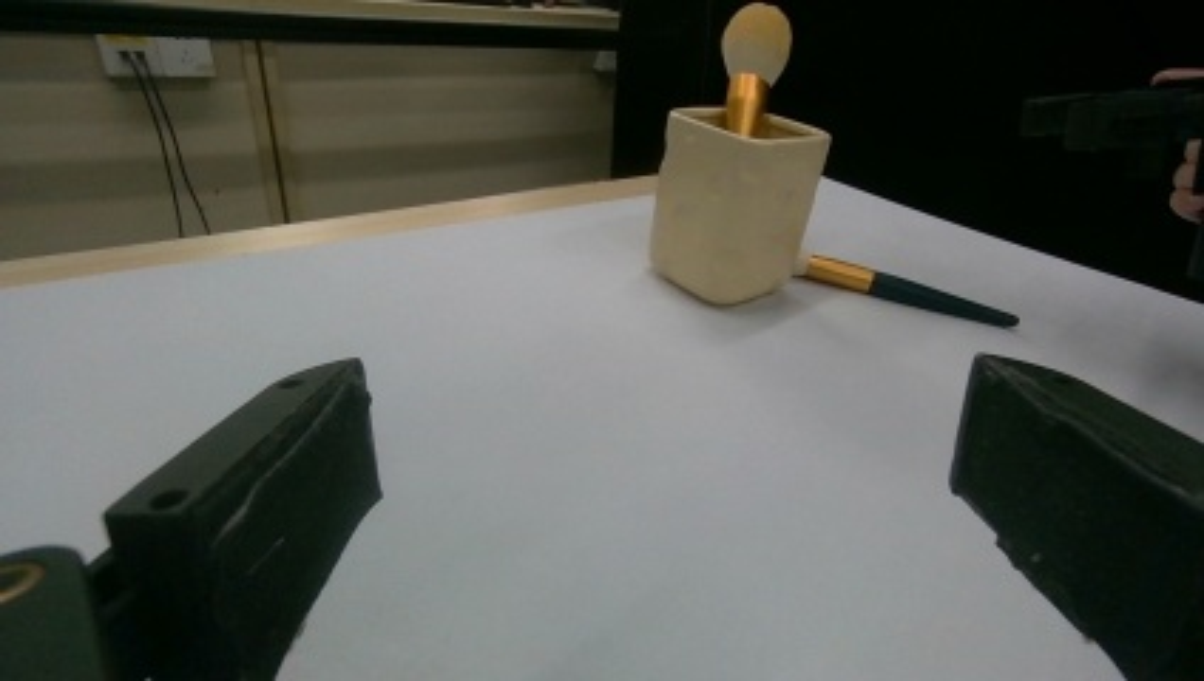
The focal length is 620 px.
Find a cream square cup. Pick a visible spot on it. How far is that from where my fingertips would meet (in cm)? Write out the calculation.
Where the fingertips would meet: pixel (655, 382), depth ~ 11.4 cm
Cream square cup: pixel (736, 183), depth ~ 35.5 cm
Forward = object depth - fingertip depth = 35.5 - 11.4 = 24.1 cm
Right of the fingertips ~ 6.8 cm
Down from the fingertips ~ -9.9 cm
Straight-line distance = sqrt(forward**2 + right**2 + down**2) = sqrt(24.1**2 + 6.8**2 + (-9.9)**2) = 26.9 cm
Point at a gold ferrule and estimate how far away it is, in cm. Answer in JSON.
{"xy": [745, 86], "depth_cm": 38.1}
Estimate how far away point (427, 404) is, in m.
0.285
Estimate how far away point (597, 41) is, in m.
1.359
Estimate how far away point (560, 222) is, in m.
0.500
